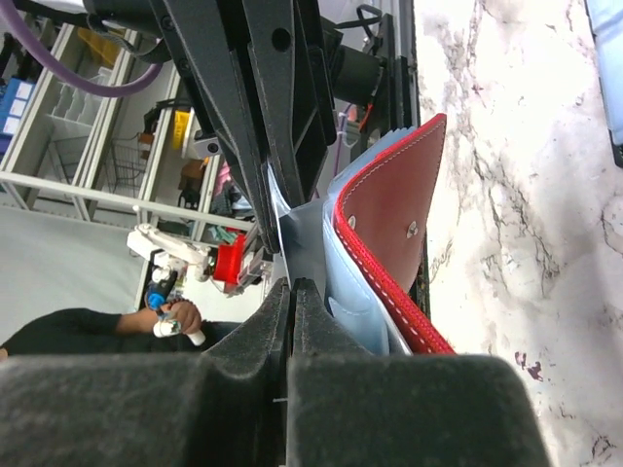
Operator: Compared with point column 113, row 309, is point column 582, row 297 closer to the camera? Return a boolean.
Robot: True
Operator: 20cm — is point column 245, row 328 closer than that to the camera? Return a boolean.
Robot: True
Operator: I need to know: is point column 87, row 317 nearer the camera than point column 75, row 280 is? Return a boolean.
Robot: True
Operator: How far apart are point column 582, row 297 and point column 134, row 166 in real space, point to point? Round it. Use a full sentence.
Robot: The actual distance between point column 582, row 297 and point column 134, row 166 is close to 241cm.
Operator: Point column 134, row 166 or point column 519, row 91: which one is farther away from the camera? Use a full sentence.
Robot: Comparing point column 134, row 166 with point column 519, row 91, the object at greater depth is point column 134, row 166.
